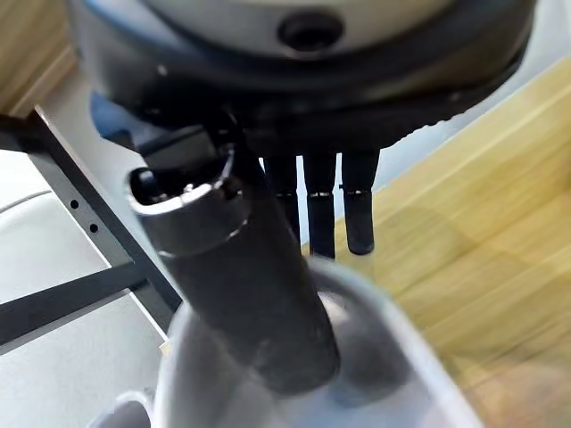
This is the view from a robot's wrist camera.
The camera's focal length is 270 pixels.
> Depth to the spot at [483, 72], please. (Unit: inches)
2 in.
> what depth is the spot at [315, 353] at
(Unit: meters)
0.09 m or so.
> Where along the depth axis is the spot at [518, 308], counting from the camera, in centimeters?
Roughly 13 cm.
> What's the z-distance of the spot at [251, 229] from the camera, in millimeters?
About 62 mm.
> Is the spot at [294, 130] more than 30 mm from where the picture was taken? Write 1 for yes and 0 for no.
1
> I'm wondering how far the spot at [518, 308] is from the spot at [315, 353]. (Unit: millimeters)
Close to 116 mm.
